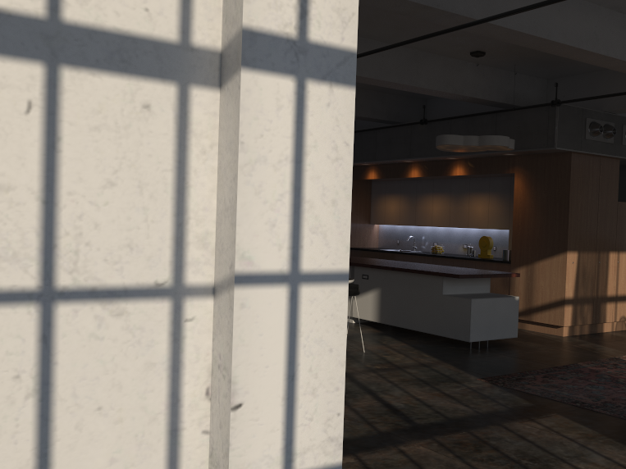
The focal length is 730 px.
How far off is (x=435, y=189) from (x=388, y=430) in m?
8.59

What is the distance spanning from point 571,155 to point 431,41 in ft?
9.00

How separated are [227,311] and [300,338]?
0.82ft

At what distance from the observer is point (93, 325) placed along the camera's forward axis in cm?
204

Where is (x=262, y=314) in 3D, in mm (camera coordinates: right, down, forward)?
(-147, 237, 2171)

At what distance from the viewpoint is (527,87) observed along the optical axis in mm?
11129

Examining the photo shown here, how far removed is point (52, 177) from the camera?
6.49 feet

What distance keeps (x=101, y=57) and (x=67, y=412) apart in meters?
0.96

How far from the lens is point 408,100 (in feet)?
44.6

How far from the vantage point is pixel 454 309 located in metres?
9.30

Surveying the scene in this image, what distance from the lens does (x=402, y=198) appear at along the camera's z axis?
14.4 m

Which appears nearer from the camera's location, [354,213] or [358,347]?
[358,347]

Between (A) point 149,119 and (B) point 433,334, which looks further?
(B) point 433,334

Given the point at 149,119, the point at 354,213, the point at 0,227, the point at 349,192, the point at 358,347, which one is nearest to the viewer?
the point at 0,227

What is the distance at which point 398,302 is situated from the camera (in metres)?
10.3

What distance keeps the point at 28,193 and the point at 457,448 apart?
12.9 feet

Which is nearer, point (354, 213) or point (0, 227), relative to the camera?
point (0, 227)

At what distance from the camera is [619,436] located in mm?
5401

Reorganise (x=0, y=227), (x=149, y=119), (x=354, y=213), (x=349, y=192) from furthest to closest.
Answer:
(x=354, y=213) → (x=349, y=192) → (x=149, y=119) → (x=0, y=227)

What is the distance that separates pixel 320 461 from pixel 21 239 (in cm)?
111

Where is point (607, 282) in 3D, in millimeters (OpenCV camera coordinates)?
(4540, 740, 10863)

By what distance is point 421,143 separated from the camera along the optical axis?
1237 cm

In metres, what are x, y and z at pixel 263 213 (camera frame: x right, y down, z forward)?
(-0.14, -0.06, 2.16)
